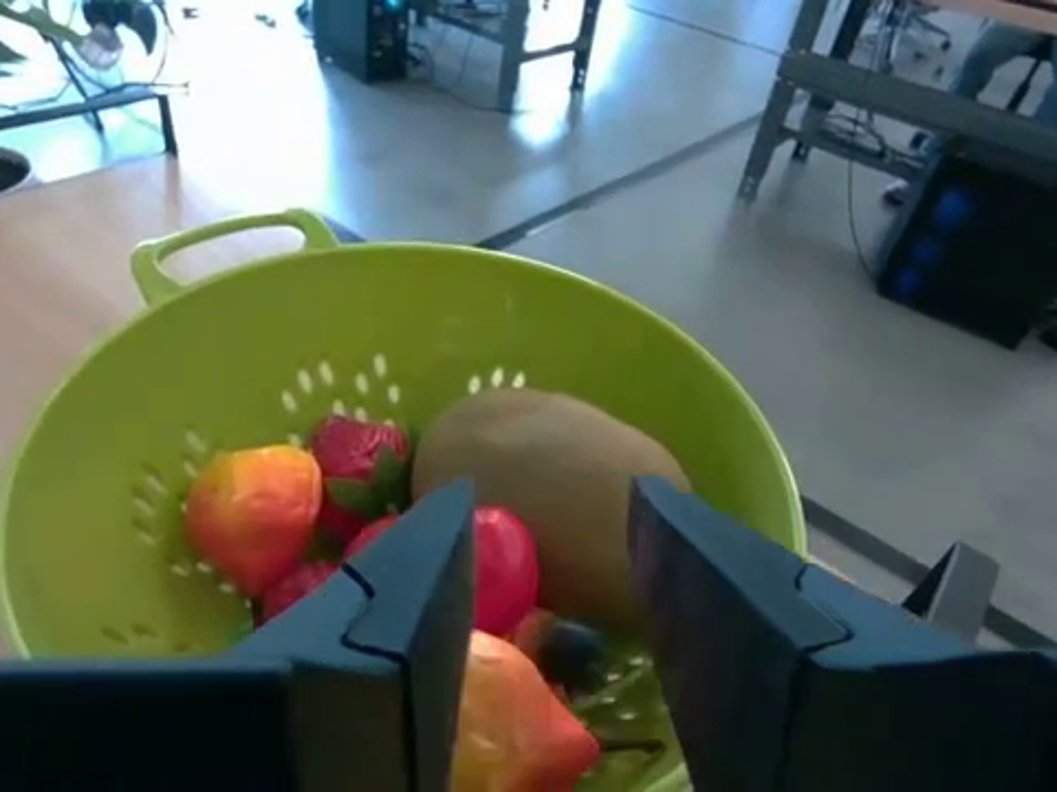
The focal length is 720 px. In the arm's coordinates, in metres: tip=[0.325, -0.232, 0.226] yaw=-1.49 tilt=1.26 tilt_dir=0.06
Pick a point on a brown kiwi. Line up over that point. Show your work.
Brown kiwi: at (553, 458)
Where the gripper would land: (535, 660)
Offset right in the picture ≈ 0.004 m
Offset up in the picture ≈ 0.036 m
Picture right, in the arm's axes = (cos(yaw), sin(yaw)) = (cos(-1.49), sin(-1.49)) = (0.081, -0.997)
Picture up, in the arm's axes = (-sin(yaw), cos(yaw)) = (0.997, 0.081)
Move = offset right × picture right + offset up × picture up = 0.004 × (0.081, -0.997) + 0.036 × (0.997, 0.081) = (0.036, -0.001) m
New position = tip + move = (0.325, -0.232) + (0.036, -0.001) = (0.361, -0.233) m
Distance to move = √(0.036² + (-0.001)²) = 0.036 m
Lined up already (within 0.02 m)? 0.036 ≥ 0.02, so no
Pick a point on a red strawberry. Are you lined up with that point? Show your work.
Red strawberry: at (353, 441)
Where the gripper would land: (535, 660)
Offset right in the picture ≈ -0.043 m
Offset up in the picture ≈ 0.060 m
Picture right, in the arm's axes = (cos(yaw), sin(yaw)) = (cos(-1.49), sin(-1.49)) = (0.081, -0.997)
Picture up, in the arm's axes = (-sin(yaw), cos(yaw)) = (0.997, 0.081)
Move = offset right × picture right + offset up × picture up = -0.043 × (0.081, -0.997) + 0.060 × (0.997, 0.081) = (0.056, 0.048) m
New position = tip + move = (0.325, -0.232) + (0.056, 0.048) = (0.381, -0.184) m
Distance to move = √(0.056² + 0.048²) = 0.074 m
Lined up (within 0.02 m)? 0.074 ≥ 0.02, so no
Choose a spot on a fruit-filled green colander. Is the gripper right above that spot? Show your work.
Fruit-filled green colander: at (366, 331)
Where the gripper would land: (535, 660)
Offset right in the picture ≈ -0.044 m
Offset up in the picture ≈ 0.095 m
Picture right, in the arm's axes = (cos(yaw), sin(yaw)) = (cos(-1.49), sin(-1.49)) = (0.081, -0.997)
Picture up, in the arm's axes = (-sin(yaw), cos(yaw)) = (0.997, 0.081)
Move = offset right × picture right + offset up × picture up = -0.044 × (0.081, -0.997) + 0.095 × (0.997, 0.081) = (0.091, 0.052) m
New position = tip + move = (0.325, -0.232) + (0.091, 0.052) = (0.416, -0.180) m
Distance to move = √(0.091² + 0.052²) = 0.105 m
Lined up (within 0.02 m)? 0.105 ≥ 0.02, so no
